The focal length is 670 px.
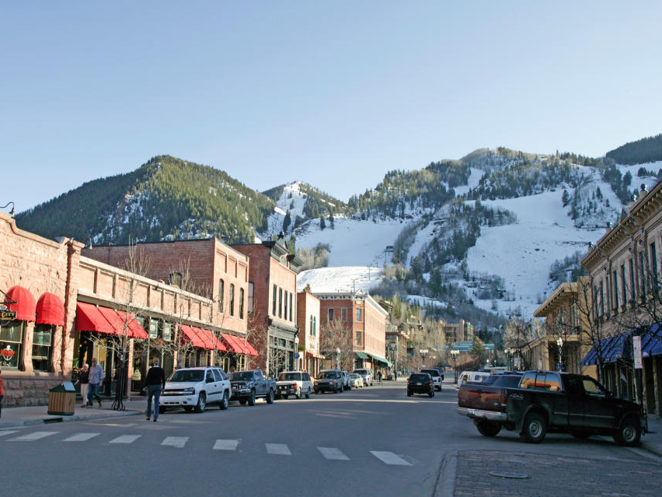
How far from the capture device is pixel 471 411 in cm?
1783

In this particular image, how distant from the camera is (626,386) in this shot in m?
34.6

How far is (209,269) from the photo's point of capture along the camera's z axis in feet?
147

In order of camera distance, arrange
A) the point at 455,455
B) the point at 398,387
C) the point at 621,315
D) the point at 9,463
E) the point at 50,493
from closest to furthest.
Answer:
the point at 50,493 < the point at 9,463 < the point at 455,455 < the point at 621,315 < the point at 398,387

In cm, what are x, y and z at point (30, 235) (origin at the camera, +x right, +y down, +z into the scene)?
(-1140, -50, 2539)

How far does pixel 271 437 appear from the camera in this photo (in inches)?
639

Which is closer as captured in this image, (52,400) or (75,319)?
(52,400)

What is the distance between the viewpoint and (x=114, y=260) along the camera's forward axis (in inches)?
1821

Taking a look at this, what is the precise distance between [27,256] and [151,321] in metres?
11.3

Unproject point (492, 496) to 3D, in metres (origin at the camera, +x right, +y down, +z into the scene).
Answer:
(2.20, 3.39, 9.23)

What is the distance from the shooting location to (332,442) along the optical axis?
15.7 m

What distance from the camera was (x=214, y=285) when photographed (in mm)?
44989

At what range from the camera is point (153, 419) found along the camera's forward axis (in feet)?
69.2

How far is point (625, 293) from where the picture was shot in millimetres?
31979

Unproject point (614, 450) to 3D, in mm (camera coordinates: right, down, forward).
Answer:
(6908, 4931, 16520)

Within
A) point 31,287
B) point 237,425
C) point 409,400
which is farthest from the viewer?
point 409,400

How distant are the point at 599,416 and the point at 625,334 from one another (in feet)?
34.3

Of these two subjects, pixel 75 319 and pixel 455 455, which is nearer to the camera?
pixel 455 455

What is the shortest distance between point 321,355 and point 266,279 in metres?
23.1

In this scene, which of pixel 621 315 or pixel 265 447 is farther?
pixel 621 315

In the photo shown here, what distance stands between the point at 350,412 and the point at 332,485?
56.2ft

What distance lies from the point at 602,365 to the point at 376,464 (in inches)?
625

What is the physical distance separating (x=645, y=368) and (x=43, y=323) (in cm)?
2478
